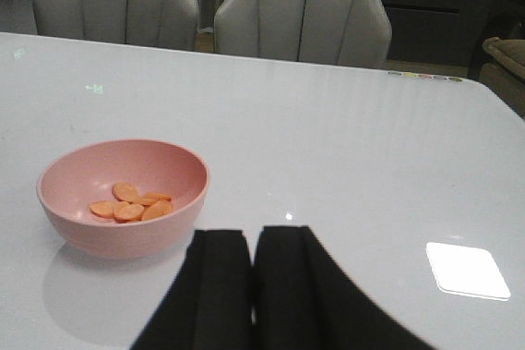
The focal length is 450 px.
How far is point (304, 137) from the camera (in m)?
0.595
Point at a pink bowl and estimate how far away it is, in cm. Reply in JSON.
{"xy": [81, 176], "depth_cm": 39.9}
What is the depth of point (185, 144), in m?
0.554
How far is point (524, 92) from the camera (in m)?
1.358
